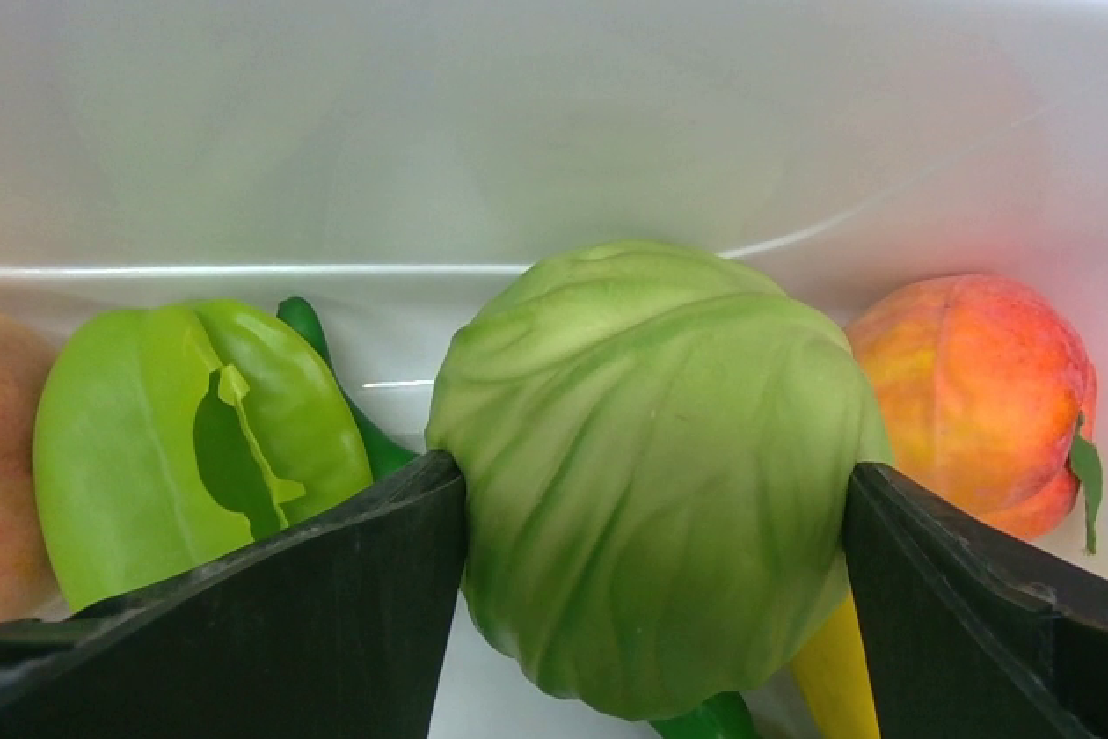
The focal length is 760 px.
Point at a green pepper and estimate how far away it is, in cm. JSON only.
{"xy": [174, 433], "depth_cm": 13.6}
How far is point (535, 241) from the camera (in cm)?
17.3
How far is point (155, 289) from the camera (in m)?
0.168
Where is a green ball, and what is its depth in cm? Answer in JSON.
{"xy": [658, 468], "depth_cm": 12.1}
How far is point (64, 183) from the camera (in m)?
0.132
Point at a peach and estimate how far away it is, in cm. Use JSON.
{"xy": [976, 398], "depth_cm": 17.5}
